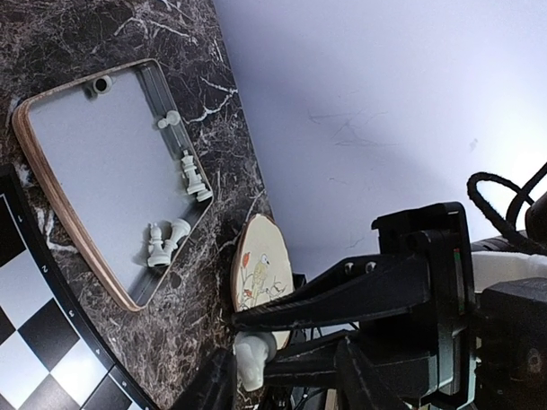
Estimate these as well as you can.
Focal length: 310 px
Q: how far are the fingertips from the bird drawing located at <260, 271>, in cm? A rough figure will do.
Approximately 35 centimetres.
What lateral offset do the fingertips have to make up to be aligned with the board located at <58, 365>, in cm? A rough figure will do.
13 centimetres left.
Based on the wrist camera, what up or down move of the end effector aligns it with the board located at <58, 365>, in cm? A rough figure will do.
5 centimetres down.
